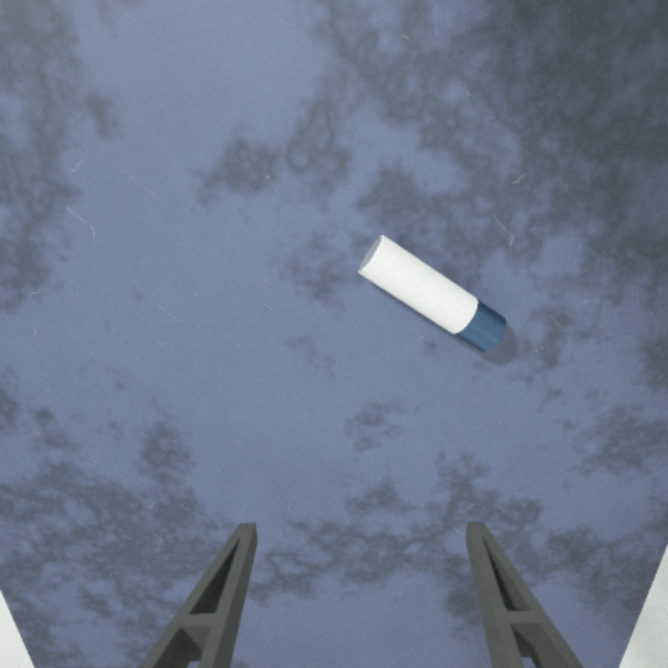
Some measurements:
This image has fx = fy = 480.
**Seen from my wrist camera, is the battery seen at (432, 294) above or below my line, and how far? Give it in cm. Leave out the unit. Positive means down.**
-4.1

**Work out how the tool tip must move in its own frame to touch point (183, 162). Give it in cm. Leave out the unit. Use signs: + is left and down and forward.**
[+6.9, -9.0, +10.0]

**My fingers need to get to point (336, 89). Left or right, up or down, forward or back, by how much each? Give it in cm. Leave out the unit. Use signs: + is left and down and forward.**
[+0.9, -11.5, +10.0]

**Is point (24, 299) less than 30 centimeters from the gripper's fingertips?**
Yes

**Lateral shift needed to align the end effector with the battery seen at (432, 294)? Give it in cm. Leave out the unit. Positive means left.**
-2.8

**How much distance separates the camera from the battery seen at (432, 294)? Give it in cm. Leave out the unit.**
19.2

